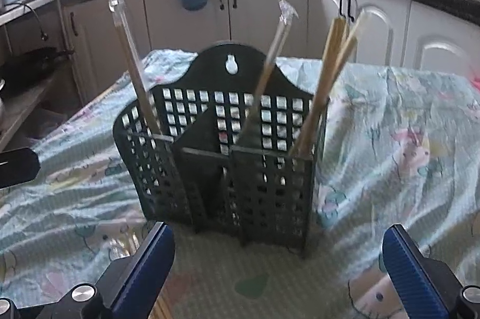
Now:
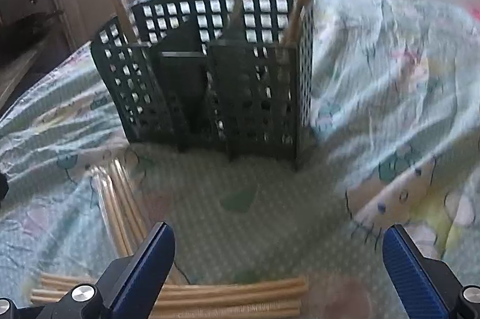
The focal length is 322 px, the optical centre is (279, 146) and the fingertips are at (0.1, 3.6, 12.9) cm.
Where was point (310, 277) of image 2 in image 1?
out of view
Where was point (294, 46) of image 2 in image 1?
[310, 157]
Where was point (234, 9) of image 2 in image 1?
[252, 106]
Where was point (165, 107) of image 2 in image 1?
[183, 192]
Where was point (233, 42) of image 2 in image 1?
[252, 150]
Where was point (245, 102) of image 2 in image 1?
[260, 187]
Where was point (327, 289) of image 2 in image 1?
out of view
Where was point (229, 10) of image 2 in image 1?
[246, 104]
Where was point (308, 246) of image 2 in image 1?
out of view
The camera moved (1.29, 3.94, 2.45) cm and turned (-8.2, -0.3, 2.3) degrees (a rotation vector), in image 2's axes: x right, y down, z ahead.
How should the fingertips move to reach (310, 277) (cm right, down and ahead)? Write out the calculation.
Same point in image 1: out of view, so can't triangulate
Depth ≈ 18.9 cm
Right of the camera ≈ 2.0 cm
Down from the camera ≈ 8.2 cm
Offset = (right, down, depth) - fingertips = (2.0, 8.2, 18.9) - (0.1, 3.6, 12.9) = (1.9, 4.6, 6.0) cm
Between the fingers? no
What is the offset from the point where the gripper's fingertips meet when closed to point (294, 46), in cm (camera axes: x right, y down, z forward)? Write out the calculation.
Same point in image 1: (310, 157)
Lens distortion: too large to triangulate
Depth ≈ 19.3 cm
Right of the camera ≈ 1.0 cm
Down from the camera ≈ -6.2 cm
Offset = (right, down, depth) - fingertips = (1.0, -6.2, 19.3) - (0.1, 3.6, 12.9) = (0.9, -9.8, 6.4) cm
Between the fingers? no
